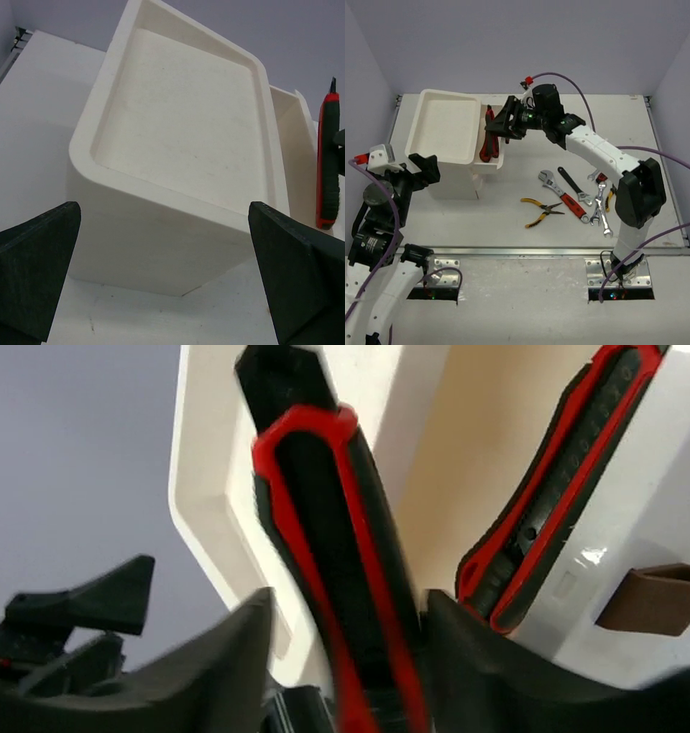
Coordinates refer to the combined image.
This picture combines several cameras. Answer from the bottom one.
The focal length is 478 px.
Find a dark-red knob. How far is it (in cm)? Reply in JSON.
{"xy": [657, 595], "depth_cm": 13.4}
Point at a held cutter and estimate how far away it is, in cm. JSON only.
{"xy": [342, 595], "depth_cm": 12.4}
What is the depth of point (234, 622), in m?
0.11
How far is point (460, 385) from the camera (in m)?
0.23
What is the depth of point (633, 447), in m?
0.12
